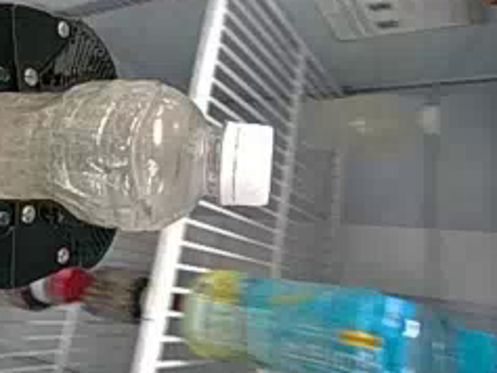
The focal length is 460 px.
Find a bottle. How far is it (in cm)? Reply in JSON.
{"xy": [112, 149], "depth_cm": 13.9}
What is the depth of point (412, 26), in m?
0.491
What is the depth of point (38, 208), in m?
0.139
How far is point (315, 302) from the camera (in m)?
0.291
